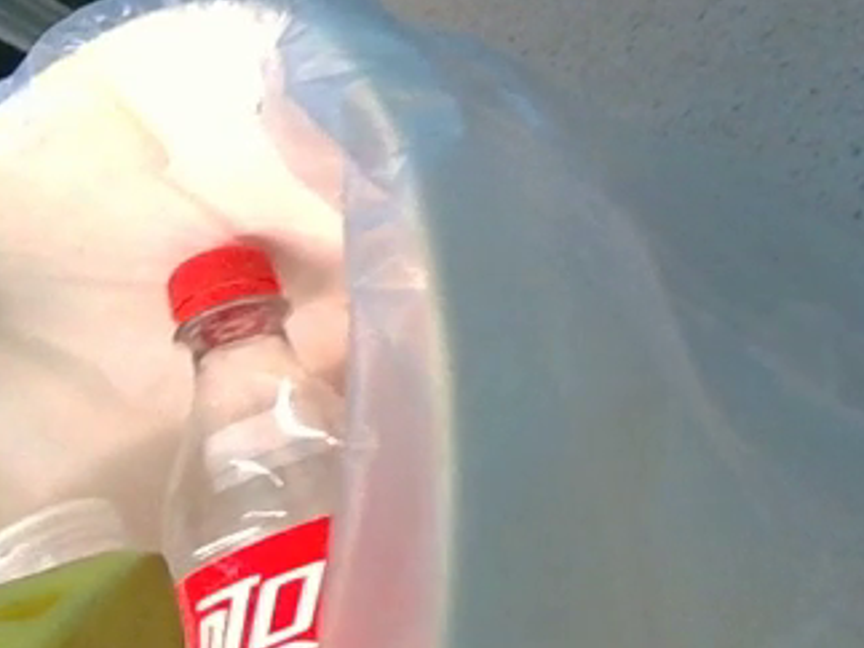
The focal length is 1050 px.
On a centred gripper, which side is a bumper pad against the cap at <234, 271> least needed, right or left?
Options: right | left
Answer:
right
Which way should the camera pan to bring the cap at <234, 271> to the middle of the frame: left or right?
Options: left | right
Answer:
left
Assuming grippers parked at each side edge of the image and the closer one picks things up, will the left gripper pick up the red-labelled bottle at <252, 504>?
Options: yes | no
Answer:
yes
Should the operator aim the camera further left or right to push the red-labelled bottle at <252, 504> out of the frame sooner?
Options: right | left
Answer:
right
